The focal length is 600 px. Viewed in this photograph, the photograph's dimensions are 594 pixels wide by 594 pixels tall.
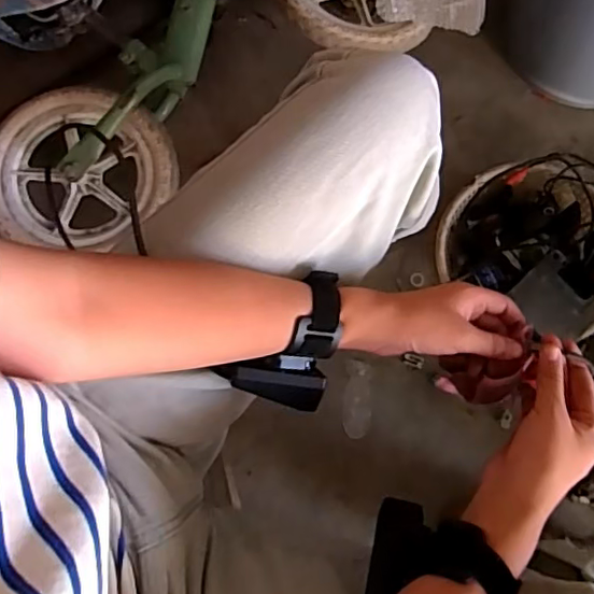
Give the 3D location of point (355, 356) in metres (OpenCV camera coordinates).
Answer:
(0.091, 0.075, 0.861)

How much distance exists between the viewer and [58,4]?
0.872 m

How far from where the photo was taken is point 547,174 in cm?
78.3

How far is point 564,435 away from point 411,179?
0.702ft

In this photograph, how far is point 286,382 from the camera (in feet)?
1.509

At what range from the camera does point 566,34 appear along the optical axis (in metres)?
0.775

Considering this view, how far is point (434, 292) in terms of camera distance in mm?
465

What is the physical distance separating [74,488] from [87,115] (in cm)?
71.5

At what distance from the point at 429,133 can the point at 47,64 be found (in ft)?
2.610

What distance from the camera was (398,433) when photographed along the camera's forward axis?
0.835 metres

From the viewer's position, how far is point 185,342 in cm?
39.7

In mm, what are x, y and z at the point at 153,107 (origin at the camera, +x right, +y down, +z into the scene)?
(-207, -293, 910)

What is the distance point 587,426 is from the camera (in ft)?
1.419

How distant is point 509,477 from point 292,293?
19.5cm

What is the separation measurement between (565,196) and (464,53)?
312mm

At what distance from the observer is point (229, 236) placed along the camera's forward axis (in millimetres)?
431

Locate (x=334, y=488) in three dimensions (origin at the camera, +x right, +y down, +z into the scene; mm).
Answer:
(59, 240, 838)
